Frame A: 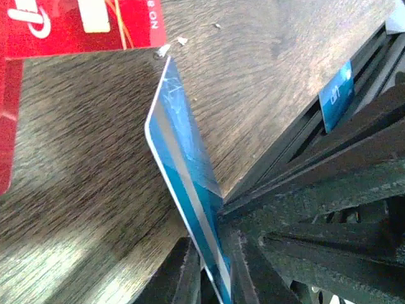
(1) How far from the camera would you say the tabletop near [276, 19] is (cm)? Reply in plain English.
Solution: 17.1 centimeters.
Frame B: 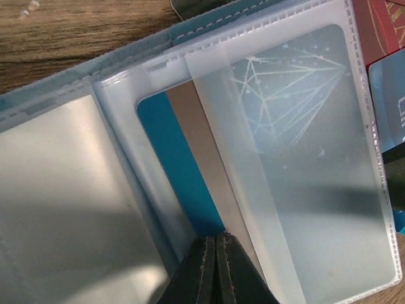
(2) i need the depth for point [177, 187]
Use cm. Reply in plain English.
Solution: 8.7 centimeters.
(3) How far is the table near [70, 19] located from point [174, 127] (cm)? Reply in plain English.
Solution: Approximately 3.5 centimeters.
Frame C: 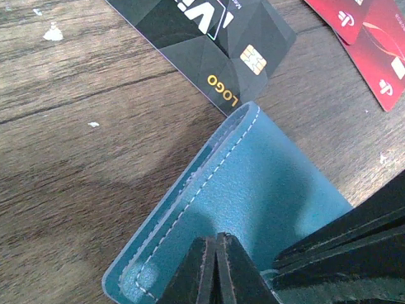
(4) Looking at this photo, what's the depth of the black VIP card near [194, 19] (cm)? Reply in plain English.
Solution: Depth: 12.1 centimeters.
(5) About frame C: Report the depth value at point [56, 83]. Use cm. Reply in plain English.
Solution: Its depth is about 10.0 centimeters.
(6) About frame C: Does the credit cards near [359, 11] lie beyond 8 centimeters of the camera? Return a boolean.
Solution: True
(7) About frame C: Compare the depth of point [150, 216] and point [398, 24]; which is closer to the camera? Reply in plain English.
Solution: The closer one is point [150, 216].
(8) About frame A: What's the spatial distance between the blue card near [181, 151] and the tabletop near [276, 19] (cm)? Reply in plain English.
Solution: Just about 11.1 centimeters.
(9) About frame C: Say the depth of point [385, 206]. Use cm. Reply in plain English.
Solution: Maybe 8.0 centimeters.
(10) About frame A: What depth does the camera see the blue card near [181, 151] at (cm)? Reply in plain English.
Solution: I'd say 10.0 centimeters.
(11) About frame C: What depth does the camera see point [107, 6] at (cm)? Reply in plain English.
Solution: Close to 10.8 centimeters.
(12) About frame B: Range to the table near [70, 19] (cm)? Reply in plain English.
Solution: 7.6 centimeters or so.
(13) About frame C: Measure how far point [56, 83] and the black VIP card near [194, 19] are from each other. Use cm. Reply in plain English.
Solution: roughly 5.5 centimeters
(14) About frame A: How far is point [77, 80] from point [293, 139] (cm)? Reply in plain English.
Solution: It's about 16.7 centimeters.
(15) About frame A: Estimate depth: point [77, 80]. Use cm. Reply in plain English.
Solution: 9.1 centimeters from the camera.
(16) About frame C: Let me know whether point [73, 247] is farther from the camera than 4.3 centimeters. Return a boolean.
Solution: True
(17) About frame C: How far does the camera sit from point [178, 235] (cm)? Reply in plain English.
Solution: 9.6 centimeters or so.
